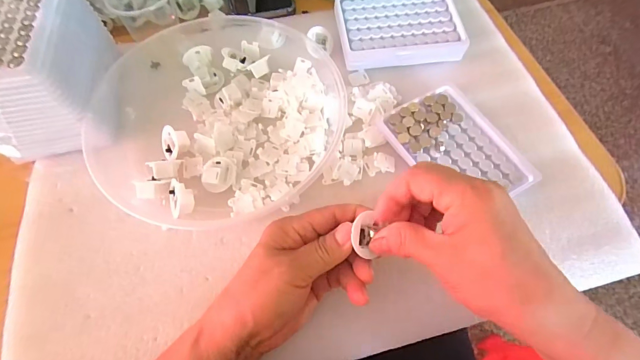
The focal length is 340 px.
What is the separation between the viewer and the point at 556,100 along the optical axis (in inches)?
14.70

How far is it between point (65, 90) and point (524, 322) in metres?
0.367

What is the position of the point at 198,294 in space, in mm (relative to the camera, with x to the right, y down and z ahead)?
(-98, 92, 275)

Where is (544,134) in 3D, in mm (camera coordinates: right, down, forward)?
(221, -45, 337)

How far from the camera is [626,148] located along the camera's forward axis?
1178 millimetres

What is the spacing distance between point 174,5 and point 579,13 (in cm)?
180.7

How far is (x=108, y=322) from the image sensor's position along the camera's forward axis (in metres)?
0.264

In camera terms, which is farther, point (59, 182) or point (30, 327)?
point (59, 182)

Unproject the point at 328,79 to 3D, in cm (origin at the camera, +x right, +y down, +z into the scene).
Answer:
(0.8, -9.9, 33.8)

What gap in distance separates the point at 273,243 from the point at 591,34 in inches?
71.90

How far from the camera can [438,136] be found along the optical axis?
0.328 m

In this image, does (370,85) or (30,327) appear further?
(370,85)

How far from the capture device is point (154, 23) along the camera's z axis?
0.418 metres

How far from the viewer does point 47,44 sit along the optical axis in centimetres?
27.8

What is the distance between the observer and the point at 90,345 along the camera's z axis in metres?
0.260

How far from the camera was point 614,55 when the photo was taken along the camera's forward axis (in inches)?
54.65

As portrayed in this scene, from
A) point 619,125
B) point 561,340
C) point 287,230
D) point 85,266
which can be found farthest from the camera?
point 619,125

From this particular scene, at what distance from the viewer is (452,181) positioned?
199 mm

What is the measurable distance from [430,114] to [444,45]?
0.295ft

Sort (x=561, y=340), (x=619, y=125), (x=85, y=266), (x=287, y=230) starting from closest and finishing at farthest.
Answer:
(x=561, y=340) < (x=287, y=230) < (x=85, y=266) < (x=619, y=125)

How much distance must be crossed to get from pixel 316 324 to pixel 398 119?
20.1 centimetres

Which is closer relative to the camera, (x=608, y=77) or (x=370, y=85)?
(x=370, y=85)

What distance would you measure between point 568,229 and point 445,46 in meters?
0.215
